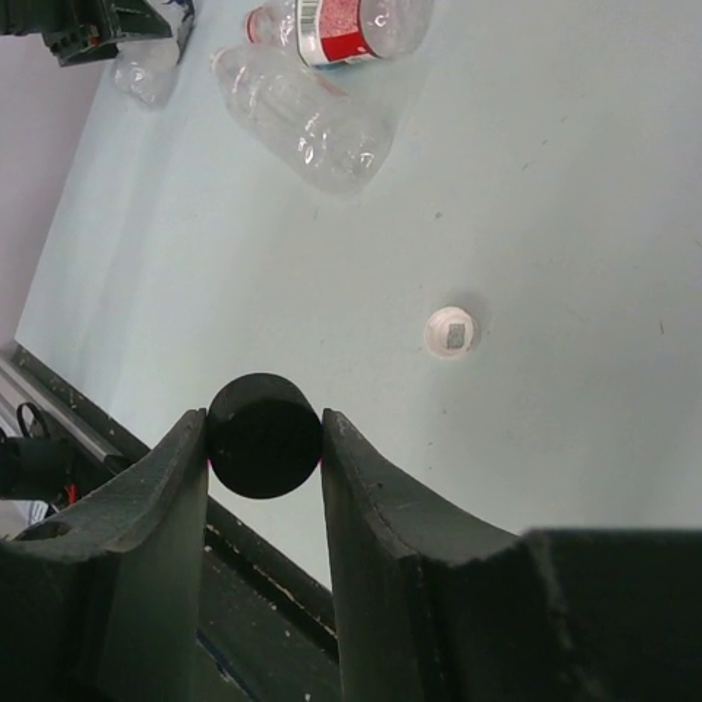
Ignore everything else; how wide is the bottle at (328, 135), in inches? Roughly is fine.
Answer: 3 in
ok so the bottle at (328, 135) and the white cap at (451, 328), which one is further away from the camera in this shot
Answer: The bottle
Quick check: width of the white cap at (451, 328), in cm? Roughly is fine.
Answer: 3 cm
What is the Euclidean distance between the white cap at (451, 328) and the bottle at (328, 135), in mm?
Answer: 196 mm
